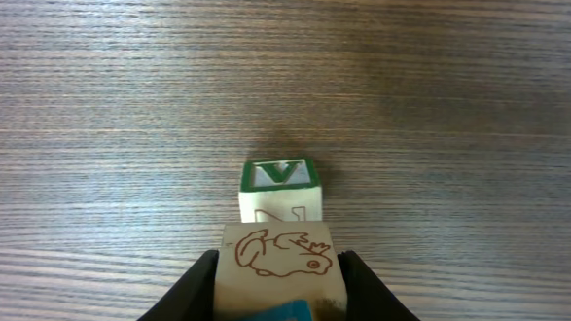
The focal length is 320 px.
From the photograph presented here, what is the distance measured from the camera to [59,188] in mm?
141

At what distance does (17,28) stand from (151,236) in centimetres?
10.1

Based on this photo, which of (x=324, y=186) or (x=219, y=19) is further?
(x=324, y=186)

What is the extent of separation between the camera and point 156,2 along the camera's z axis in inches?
4.52

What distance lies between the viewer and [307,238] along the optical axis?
8.7 centimetres

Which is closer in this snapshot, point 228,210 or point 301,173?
point 301,173

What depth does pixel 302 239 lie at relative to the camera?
87mm

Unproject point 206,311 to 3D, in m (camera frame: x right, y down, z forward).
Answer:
(-0.019, 0.036, 0.075)

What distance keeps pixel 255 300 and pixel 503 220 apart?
147 millimetres

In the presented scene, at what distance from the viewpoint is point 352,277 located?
0.077m

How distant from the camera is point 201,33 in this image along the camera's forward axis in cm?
12.0

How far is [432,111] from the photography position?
0.448 ft

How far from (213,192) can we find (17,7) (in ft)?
0.332

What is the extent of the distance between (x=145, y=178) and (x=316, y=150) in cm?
7.8

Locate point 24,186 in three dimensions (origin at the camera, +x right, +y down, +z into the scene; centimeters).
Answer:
(-11.8, 1.2, 14.0)

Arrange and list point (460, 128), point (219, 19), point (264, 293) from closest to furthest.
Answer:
point (264, 293) < point (219, 19) < point (460, 128)

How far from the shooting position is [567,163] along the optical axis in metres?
0.150

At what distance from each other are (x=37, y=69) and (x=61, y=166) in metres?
0.042

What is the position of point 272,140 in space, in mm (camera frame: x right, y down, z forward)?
(-6, -9, 138)

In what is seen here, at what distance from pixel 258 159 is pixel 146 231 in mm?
67

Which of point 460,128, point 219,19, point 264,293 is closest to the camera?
point 264,293

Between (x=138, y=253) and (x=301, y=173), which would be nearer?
(x=301, y=173)

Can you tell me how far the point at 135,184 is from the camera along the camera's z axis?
0.467 feet
